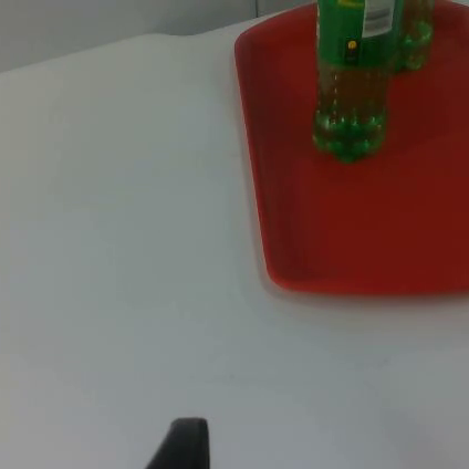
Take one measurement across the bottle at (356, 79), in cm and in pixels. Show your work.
Actual size ~ 5.4 cm
Edge pixels: (318, 78), (388, 81)
Size in pixels = sqrt((388 - 318)**2 + (81 - 78)**2) = 70 px
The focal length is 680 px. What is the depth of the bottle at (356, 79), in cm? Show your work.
Distance from the camera = focal length * actual size / size in pixels = 680 * 5.4 / 70 = 52.5 cm
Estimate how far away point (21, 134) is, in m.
0.641
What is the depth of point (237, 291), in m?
0.502
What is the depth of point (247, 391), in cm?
44.8
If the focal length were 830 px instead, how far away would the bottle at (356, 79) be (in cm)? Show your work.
Distance from the camera = focal length * actual size / size in pixels = 830 * 5.4 / 70 = 64.0 cm
